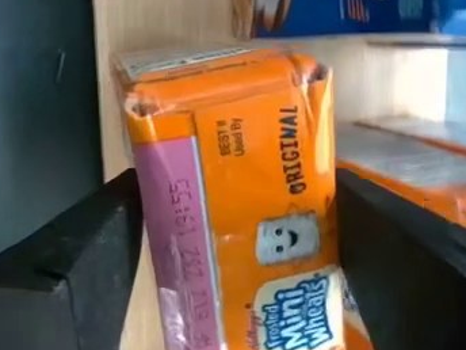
Estimate the straight-line distance from the gripper tips to the orange cereal box located at column 240, row 201. (in m)
0.021 m
